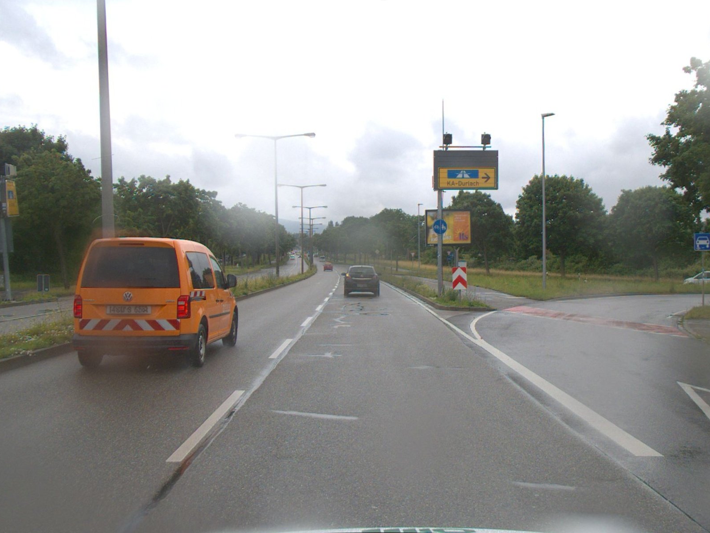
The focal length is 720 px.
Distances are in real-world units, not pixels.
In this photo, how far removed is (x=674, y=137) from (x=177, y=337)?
26.7 m

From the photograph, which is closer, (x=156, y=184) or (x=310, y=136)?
(x=310, y=136)

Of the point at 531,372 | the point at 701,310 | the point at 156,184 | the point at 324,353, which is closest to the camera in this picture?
the point at 531,372

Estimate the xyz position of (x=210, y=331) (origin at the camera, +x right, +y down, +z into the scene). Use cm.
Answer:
(-219, 93, 1091)

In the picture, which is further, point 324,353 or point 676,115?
point 676,115

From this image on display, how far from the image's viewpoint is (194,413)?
7.36m

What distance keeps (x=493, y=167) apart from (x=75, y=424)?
23875 millimetres

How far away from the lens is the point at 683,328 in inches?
820

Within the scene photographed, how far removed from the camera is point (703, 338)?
56.1 feet

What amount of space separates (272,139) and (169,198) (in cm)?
2328

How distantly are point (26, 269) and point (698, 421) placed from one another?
57133mm

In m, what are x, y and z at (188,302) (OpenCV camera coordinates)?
(-2.28, 0.47, 9.91)

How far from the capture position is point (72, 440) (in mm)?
6218

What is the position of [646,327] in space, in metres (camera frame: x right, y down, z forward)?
(8.49, 1.68, 20.55)

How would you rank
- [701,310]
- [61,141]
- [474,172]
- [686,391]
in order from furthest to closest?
[61,141] → [474,172] → [701,310] → [686,391]

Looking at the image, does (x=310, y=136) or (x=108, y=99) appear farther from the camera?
(x=310, y=136)

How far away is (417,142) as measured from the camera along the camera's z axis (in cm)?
2840

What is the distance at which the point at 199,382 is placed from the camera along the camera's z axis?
917 centimetres

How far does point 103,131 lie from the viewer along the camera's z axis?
53.5 feet

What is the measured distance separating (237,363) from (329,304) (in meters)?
15.9

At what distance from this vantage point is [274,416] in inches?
281

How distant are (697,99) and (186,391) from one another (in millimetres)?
27328

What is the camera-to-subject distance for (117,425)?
686cm
